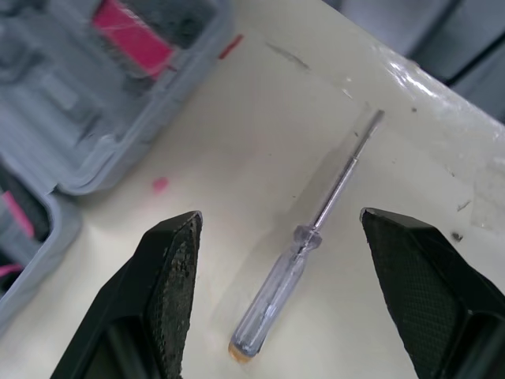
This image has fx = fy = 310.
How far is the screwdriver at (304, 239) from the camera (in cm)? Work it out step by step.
Actual span ~ 14.0 cm
Endpoints: (236, 359), (378, 110)
Span in pixels = sqrt((378 - 236)**2 + (359 - 110)**2) = 287 px
Depth = focal length * actual span / span in pixels = 310 * 14.0 / 287 = 15.1 cm
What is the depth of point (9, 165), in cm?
15.2
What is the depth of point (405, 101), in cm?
14.8
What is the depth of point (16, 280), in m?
0.160
